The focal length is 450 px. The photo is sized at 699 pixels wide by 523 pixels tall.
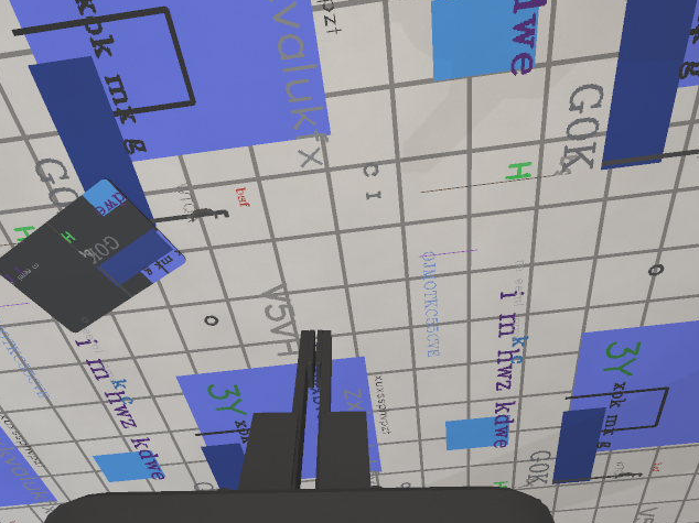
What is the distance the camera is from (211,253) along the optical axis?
23.0 centimetres

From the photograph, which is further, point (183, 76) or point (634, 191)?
point (634, 191)

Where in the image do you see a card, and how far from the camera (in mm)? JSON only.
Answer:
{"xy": [89, 258], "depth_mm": 229}

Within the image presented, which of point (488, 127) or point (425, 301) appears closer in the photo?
point (488, 127)

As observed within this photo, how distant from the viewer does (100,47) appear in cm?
18.1

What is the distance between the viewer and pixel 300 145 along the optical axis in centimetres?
20.3

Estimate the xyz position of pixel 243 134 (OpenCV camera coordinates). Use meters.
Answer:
(-0.047, -0.056, 0.200)

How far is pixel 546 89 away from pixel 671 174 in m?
0.077

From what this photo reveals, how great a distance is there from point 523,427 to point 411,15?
25.6 centimetres

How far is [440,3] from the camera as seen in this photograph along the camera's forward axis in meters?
0.175

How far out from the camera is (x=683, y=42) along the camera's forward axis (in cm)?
18.3

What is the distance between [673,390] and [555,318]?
0.104 meters

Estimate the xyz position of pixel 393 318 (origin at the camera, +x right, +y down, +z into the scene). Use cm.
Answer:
(2.4, 3.2, 25.2)

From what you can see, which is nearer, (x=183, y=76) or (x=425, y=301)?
(x=183, y=76)

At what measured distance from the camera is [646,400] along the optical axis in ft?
0.943

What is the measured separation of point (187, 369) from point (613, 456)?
292 mm

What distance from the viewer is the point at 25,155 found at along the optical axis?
0.203 meters

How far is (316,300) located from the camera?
0.245 meters
